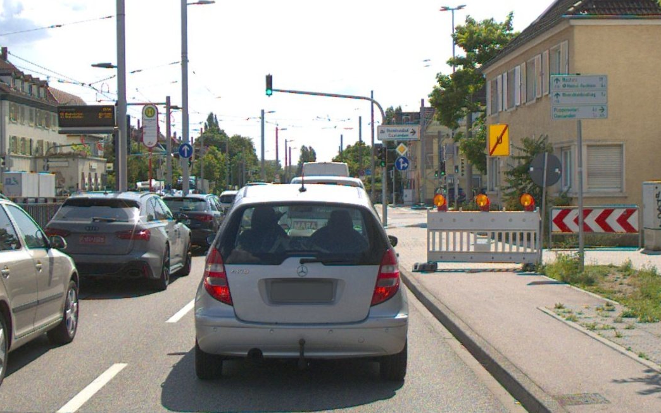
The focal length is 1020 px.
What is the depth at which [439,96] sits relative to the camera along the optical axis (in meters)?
45.3

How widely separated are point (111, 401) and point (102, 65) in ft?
78.5

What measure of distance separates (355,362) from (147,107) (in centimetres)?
2681

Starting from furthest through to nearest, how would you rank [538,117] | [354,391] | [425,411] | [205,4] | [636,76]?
1. [205,4]
2. [538,117]
3. [636,76]
4. [354,391]
5. [425,411]

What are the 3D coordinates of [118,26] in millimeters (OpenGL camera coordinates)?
(-6275, 5094, -30112)

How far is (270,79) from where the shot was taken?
42.9 m

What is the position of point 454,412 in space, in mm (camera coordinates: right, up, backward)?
(892, -1414, -7382)

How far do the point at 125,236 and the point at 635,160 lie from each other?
18.6 metres

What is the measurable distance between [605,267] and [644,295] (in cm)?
456

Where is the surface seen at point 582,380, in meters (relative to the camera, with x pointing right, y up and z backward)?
(1.90, -1.26, -7.76)

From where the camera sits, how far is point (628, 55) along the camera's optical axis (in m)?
29.2

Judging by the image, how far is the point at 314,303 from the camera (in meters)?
7.86

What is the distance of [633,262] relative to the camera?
1823cm

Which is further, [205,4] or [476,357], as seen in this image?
[205,4]

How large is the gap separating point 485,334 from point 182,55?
32.4 meters

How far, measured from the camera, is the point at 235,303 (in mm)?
7847

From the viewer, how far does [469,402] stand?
7616mm

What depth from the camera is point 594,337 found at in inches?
395

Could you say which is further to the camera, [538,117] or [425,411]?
[538,117]

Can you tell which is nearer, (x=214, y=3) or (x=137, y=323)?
(x=137, y=323)

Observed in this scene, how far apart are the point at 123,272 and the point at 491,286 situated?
5.43 m

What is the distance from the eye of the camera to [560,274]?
54.9 ft

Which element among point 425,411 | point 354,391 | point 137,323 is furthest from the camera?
point 137,323
